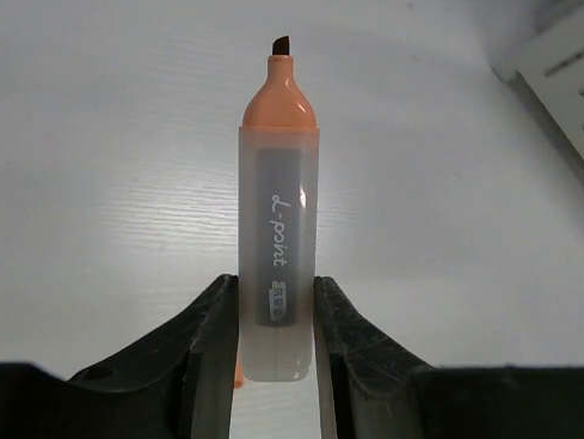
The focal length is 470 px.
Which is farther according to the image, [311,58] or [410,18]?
[410,18]

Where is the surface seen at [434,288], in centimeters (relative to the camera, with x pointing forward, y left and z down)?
(34.1, -10.5, 5.1)

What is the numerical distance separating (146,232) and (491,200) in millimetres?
282

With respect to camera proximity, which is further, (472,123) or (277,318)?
(472,123)

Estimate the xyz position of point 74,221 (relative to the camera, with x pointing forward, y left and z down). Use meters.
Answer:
(0.245, 0.114, 0.001)

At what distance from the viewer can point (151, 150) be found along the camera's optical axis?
0.896 feet

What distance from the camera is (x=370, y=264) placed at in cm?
32.1

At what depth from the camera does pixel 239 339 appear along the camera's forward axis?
0.449ft

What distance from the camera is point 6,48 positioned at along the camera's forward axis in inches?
9.90

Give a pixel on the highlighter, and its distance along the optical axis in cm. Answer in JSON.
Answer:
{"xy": [277, 241], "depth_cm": 13.0}

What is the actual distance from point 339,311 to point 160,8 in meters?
0.262

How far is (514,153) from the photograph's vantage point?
41.9 cm

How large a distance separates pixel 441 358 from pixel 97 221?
24.5 cm

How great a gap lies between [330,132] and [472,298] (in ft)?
0.548

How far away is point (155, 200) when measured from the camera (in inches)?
10.50

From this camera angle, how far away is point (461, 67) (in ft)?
1.361

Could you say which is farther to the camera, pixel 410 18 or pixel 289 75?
pixel 410 18

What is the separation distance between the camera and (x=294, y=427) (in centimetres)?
27.0
